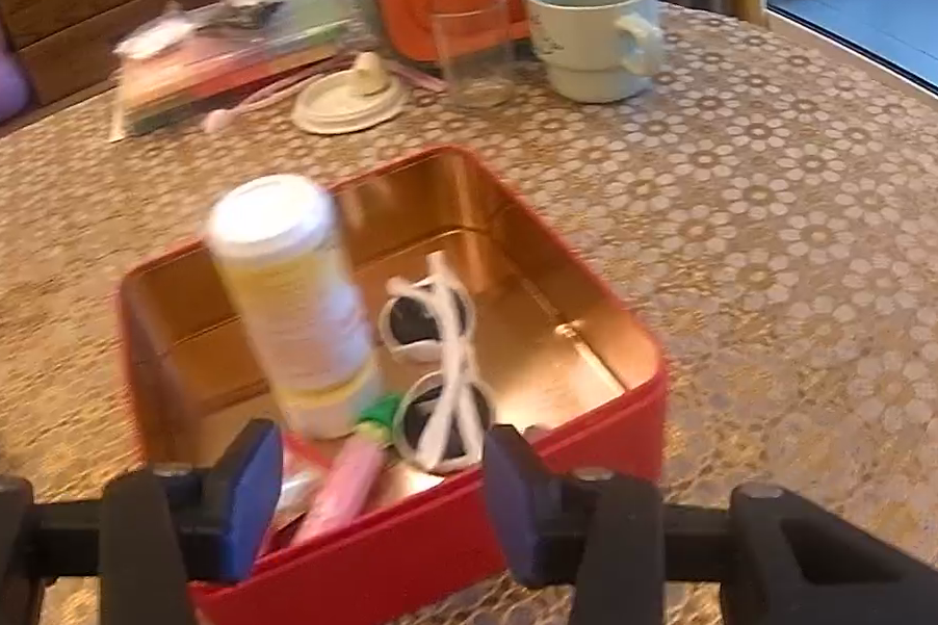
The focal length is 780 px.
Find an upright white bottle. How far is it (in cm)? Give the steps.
Pixel: (297, 306)
Opposite edges: (245, 330), (355, 284)
Size in the image = √((355 - 245)² + (330 - 284)²) = 119 px
Actual size ≈ 4.4 cm
Distance from the camera = focal length × actual size / size in the image = 780 × 4.4 / 119 = 28.8 cm
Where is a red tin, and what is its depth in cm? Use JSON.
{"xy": [399, 555], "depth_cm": 23.2}
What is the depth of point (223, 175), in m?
0.522
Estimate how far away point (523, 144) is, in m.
0.473
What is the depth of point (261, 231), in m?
0.258
